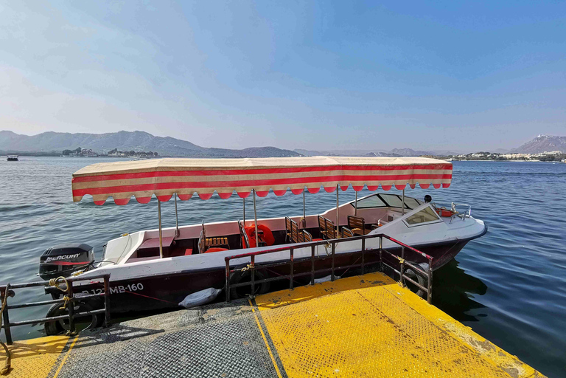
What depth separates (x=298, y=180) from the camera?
6.22m

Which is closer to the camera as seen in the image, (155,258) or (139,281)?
(139,281)

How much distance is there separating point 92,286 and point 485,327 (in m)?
8.68

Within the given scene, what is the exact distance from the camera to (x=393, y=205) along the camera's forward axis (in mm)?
9250

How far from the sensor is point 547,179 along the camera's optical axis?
1652 inches

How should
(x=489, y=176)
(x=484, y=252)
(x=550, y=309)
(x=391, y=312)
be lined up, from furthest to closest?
1. (x=489, y=176)
2. (x=484, y=252)
3. (x=550, y=309)
4. (x=391, y=312)

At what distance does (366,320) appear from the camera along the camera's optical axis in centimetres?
444

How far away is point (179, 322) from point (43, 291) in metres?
6.27

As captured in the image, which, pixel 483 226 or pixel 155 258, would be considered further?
pixel 483 226

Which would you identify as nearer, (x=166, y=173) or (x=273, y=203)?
(x=166, y=173)

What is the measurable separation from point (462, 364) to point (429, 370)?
53 cm

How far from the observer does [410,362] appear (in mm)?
3559

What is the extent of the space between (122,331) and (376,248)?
569cm

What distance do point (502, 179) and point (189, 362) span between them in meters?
54.6

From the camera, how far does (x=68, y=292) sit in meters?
4.19

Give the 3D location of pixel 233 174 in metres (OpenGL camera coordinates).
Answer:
(-1.08, 0.31, -5.68)

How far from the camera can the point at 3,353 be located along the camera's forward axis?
152 inches

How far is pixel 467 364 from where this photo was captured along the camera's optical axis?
11.6 ft

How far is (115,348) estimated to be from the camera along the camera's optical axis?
387 centimetres

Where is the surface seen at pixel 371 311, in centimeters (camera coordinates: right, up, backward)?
(160, -219, -471)

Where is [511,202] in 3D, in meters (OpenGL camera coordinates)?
(18.41, -1.10, -21.08)

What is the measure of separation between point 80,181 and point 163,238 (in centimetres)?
316

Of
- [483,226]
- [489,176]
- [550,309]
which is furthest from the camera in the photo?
[489,176]
